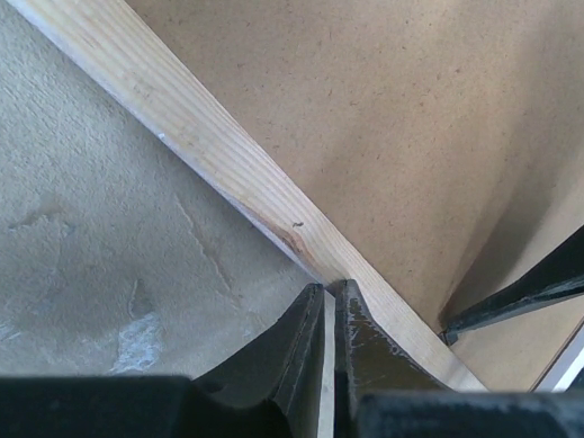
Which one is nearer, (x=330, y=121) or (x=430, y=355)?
(x=330, y=121)

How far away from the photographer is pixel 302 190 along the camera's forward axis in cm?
14.2

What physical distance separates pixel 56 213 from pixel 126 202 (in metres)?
0.016

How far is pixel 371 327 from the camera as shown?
0.334ft

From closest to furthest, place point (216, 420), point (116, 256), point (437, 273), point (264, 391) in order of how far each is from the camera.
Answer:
point (216, 420) < point (264, 391) < point (116, 256) < point (437, 273)

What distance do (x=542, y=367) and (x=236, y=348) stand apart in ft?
0.608

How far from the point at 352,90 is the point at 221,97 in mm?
39

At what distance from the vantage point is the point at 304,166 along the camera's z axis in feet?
0.456

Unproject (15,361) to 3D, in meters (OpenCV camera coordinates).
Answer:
(-0.070, 0.036, 0.133)

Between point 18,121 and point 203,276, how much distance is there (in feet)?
0.203

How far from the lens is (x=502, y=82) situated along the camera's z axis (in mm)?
163

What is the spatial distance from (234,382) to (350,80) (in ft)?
0.302

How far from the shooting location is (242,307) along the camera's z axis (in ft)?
0.523

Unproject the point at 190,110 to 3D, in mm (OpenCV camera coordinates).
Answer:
(-22, -24, 112)

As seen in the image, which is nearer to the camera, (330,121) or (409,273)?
(330,121)

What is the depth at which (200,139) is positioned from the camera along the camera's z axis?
115 millimetres

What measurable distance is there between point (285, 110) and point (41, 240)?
6.8 cm

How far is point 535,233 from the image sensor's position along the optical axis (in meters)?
0.204

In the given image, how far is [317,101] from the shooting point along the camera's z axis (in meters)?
0.134

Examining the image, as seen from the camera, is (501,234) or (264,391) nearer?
(264,391)

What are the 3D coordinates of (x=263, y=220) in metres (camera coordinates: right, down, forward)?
(-0.007, 0.000, 0.128)

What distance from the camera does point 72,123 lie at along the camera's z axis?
11.9 centimetres

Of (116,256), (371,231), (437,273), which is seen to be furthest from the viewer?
(437,273)
